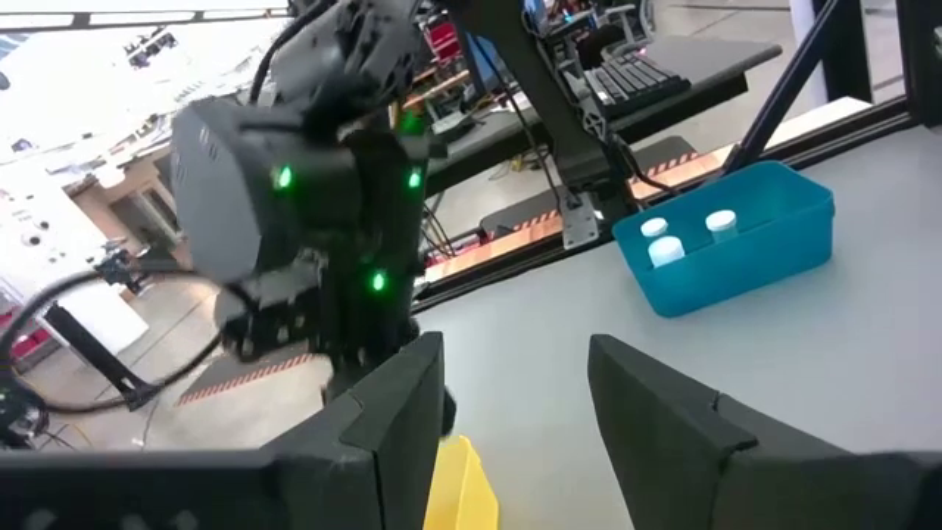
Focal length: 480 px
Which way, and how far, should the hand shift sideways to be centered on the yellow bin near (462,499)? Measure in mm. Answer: Left 20 mm.
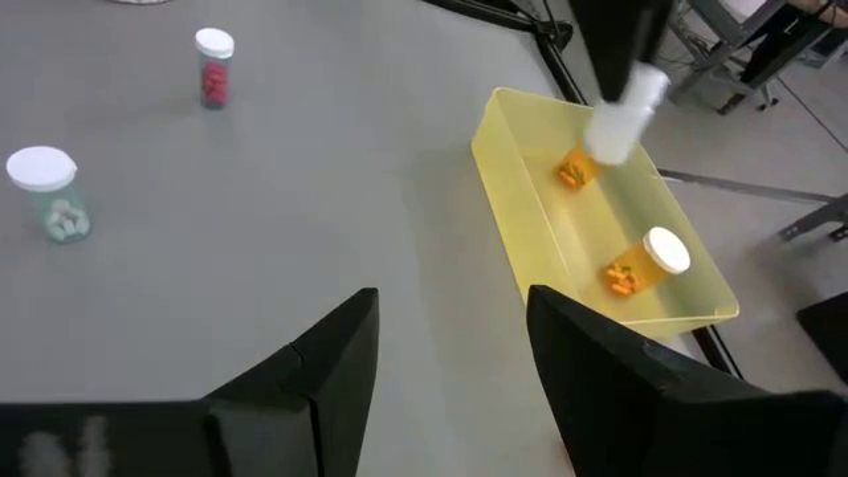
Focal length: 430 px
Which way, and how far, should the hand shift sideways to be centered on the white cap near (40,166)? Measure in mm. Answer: Left 206 mm.
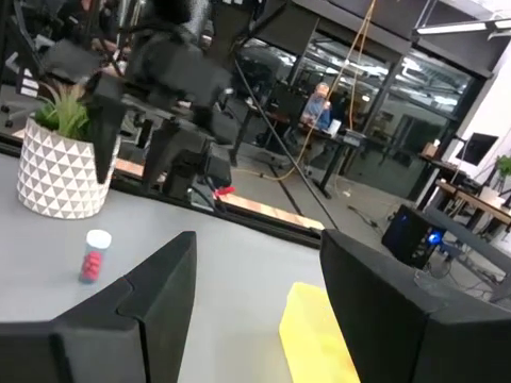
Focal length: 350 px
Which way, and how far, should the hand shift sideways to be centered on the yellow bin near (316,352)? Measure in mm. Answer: Right 74 mm.
